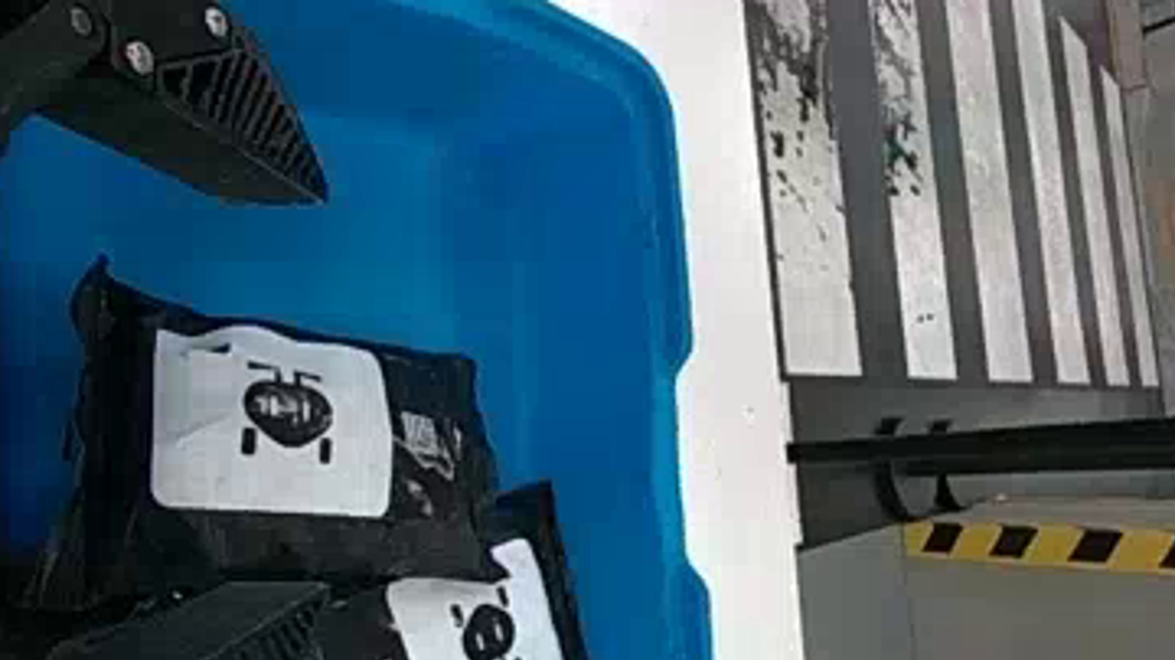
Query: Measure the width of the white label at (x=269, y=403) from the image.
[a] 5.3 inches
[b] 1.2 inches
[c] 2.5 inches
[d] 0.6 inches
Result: [c]
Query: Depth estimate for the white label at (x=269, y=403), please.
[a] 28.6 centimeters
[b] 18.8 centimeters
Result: [b]
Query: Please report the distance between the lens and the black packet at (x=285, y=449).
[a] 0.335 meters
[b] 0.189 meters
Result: [b]
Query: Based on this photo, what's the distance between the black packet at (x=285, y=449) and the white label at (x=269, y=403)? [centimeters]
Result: 1.3 centimeters
